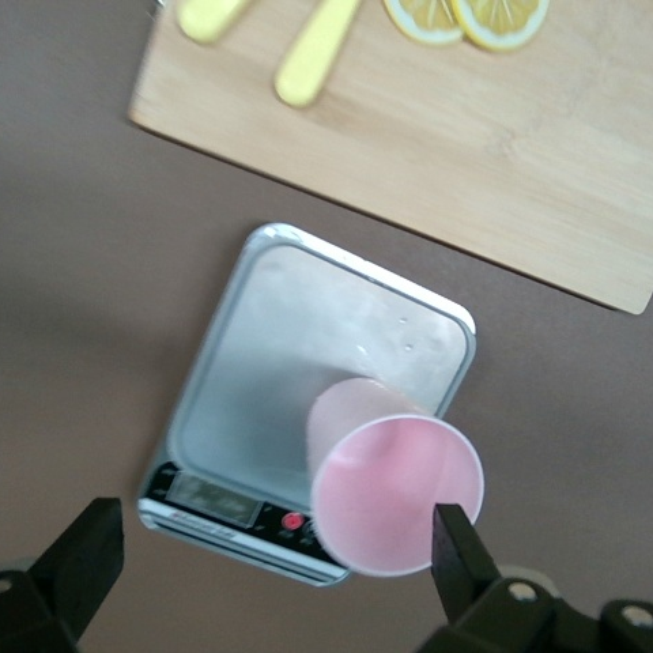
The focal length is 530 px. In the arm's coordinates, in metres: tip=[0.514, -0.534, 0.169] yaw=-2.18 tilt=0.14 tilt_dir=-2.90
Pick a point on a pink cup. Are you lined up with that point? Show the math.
Pink cup: pixel (384, 461)
Where the gripper would land: (267, 400)
Gap right in the picture ≈ 0.063 m
Gap up in the picture ≈ -0.033 m
Picture right, in the arm's axes = (cos(yaw), sin(yaw)) = (cos(-2.18), sin(-2.18)) = (-0.572, -0.820)
Picture up, in the arm's axes = (-sin(yaw), cos(yaw)) = (0.820, -0.572)
Move = gap right · picture right + gap up · picture up = 0.063 · (-0.572, -0.820) + (-0.033) · (0.820, -0.572) = (-0.063, -0.033) m
Target = tip + move = (0.514, -0.534) + (-0.063, -0.033) = (0.451, -0.567) m
Length of the move = √((-0.063)² + (-0.033)²) = 0.071 m
Lined up (within 0.02 m)? 0.071 ≥ 0.02, so no
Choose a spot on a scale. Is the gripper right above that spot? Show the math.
Scale: pixel (309, 319)
Where the gripper would land: (267, 400)
Gap right in the picture ≈ 0.025 m
Gap up in the picture ≈ 0.047 m
Picture right, in the arm's axes = (cos(yaw), sin(yaw)) = (cos(-2.18), sin(-2.18)) = (-0.572, -0.820)
Picture up, in the arm's axes = (-sin(yaw), cos(yaw)) = (0.820, -0.572)
Move = gap right · picture right + gap up · picture up = 0.025 · (-0.572, -0.820) + 0.047 · (0.820, -0.572) = (0.024, -0.047) m
Target = tip + move = (0.514, -0.534) + (0.024, -0.047) = (0.538, -0.581) m
Length of the move = √(0.024² + (-0.047)²) = 0.053 m
Lined up (within 0.02 m)? 0.053 ≥ 0.02, so no
